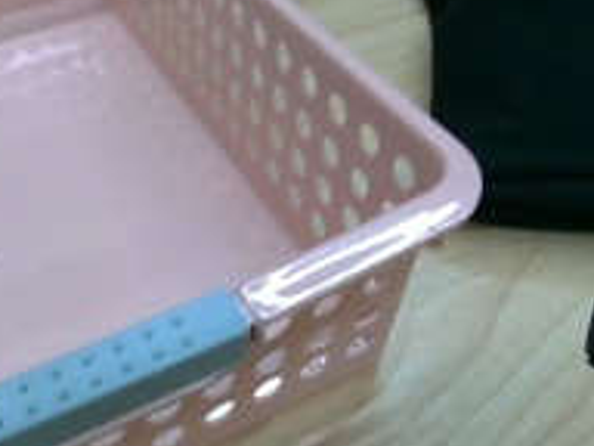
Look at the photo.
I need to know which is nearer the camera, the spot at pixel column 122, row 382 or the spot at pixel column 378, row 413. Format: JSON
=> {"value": "spot at pixel column 122, row 382"}
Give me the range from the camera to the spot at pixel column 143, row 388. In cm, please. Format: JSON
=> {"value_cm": 12.0}
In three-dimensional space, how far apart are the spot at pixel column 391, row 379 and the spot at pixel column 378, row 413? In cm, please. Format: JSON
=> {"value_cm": 1.2}
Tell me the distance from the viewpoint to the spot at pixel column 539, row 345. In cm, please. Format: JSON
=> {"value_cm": 22.5}
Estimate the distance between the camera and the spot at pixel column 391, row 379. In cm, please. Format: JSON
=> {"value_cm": 21.3}
